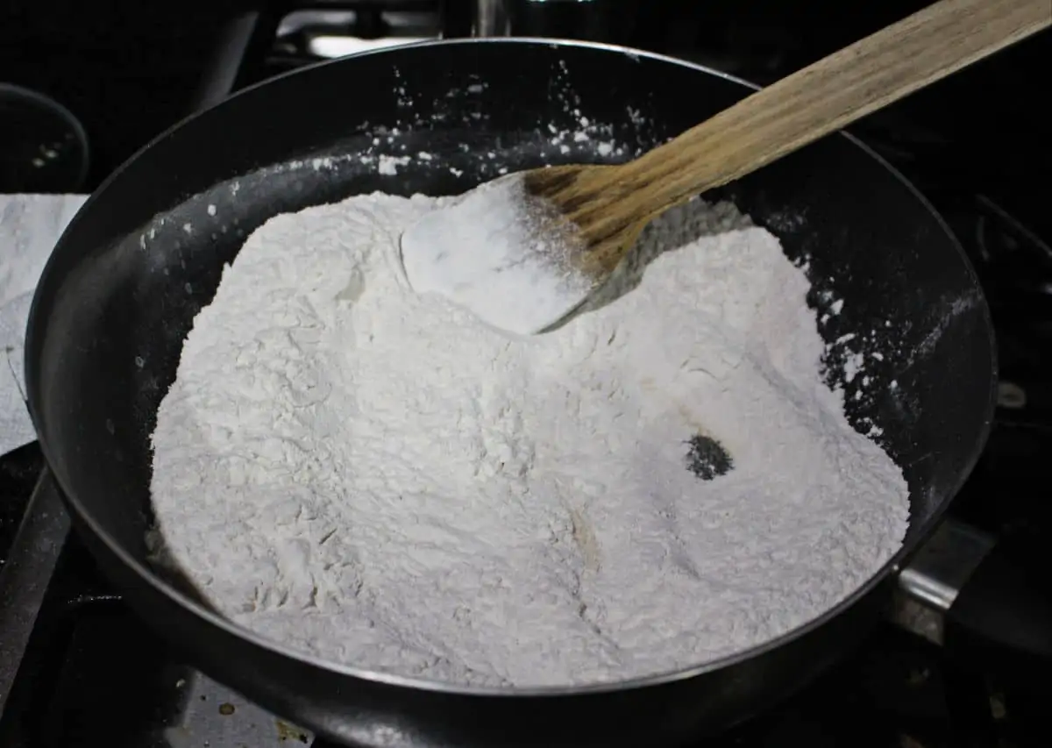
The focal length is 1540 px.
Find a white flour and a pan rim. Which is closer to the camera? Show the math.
White flour: at (512, 458), depth ≈ 49.2 cm
Pan rim: at (503, 693), depth ≈ 37.8 cm
Comparison: 37.8 < 49.2
Answer: pan rim
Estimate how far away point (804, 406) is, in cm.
51.3
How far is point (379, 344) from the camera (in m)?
0.52
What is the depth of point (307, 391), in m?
0.50
